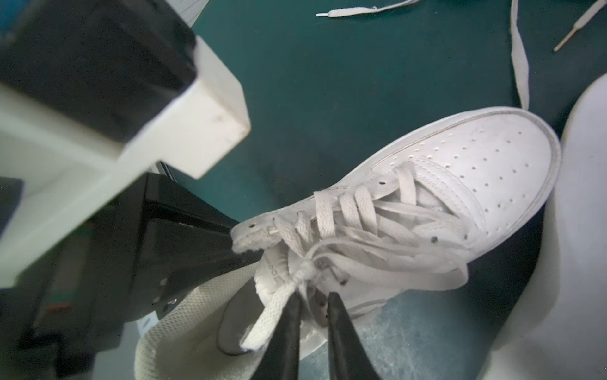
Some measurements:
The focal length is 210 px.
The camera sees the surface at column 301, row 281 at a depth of 3.6 inches.
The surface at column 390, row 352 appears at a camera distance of 6.8 inches.
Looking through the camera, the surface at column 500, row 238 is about 5.0 inches away.
